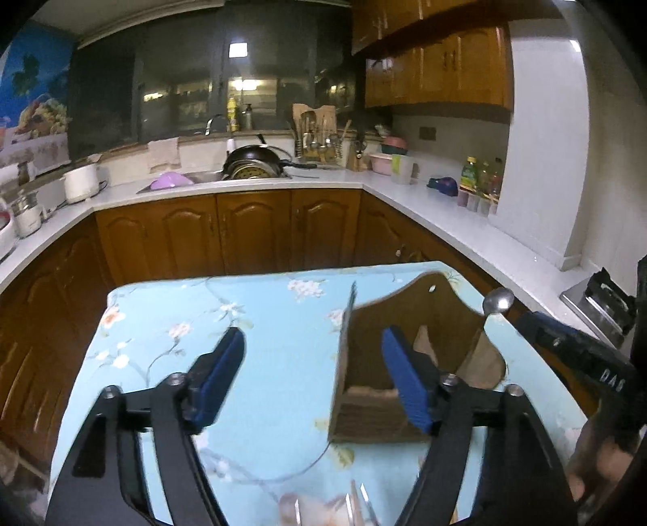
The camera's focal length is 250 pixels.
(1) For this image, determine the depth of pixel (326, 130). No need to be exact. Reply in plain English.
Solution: The depth of pixel (326, 130) is 135 cm.
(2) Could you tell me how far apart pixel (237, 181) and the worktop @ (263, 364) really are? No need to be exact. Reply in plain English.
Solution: The distance separating pixel (237, 181) and the worktop @ (263, 364) is roughly 98 cm.
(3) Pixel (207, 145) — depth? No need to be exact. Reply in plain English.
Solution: Relative to the camera, pixel (207, 145) sits at a depth of 138 cm.
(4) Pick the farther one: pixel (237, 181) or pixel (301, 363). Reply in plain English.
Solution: Looking at pixel (237, 181) and pixel (301, 363), the one further back is pixel (237, 181).
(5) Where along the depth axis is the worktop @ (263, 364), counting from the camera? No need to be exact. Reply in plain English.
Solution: Along the camera's viewing axis, the worktop @ (263, 364) is 31 cm out.
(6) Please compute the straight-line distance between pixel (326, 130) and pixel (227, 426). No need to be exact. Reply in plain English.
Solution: Measured point to point, pixel (326, 130) and pixel (227, 426) are 151 cm apart.
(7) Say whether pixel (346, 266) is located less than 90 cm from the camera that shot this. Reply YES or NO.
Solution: NO
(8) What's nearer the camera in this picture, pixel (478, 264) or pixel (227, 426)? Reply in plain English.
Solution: Looking at pixel (478, 264) and pixel (227, 426), the camera sits closer to pixel (227, 426).
